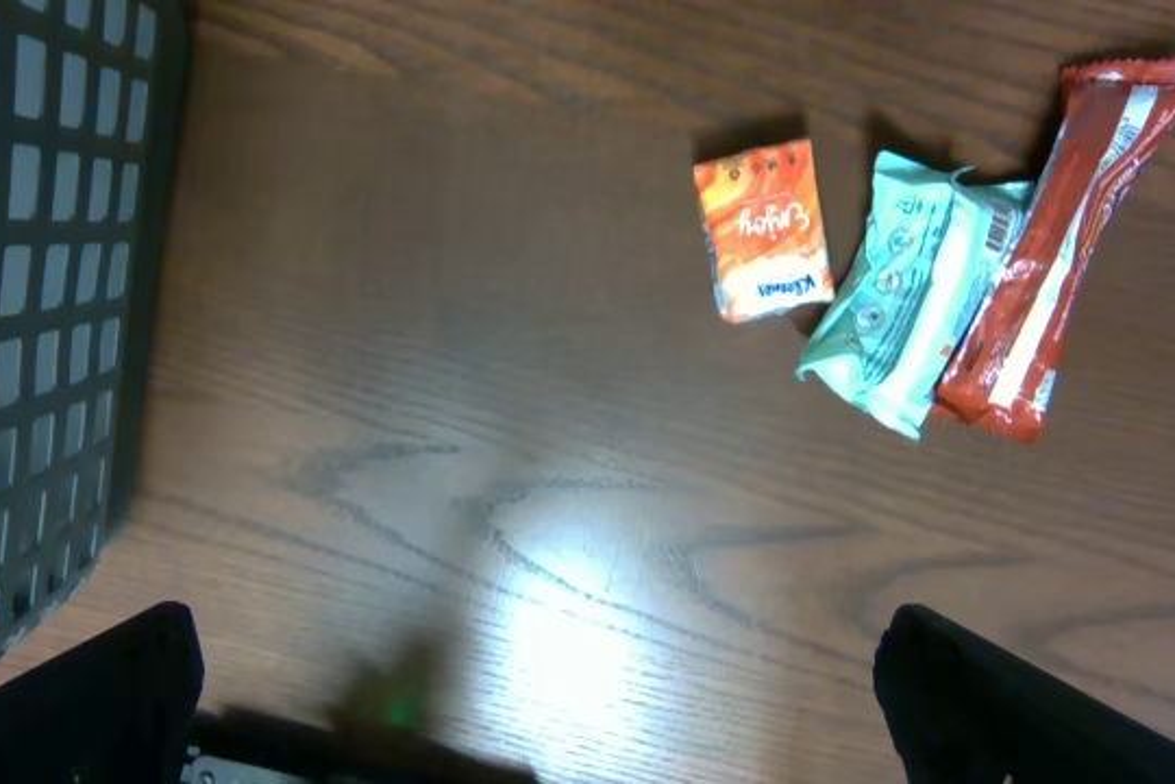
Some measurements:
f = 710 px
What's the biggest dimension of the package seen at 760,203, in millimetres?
73 millimetres or so.

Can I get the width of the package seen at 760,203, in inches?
Around 2.0 inches across.

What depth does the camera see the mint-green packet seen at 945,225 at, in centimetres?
Around 30.2 centimetres.

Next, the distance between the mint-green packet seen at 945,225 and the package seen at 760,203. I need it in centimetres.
Around 7.8 centimetres.

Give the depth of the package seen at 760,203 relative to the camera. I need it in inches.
12.4 inches, roughly.

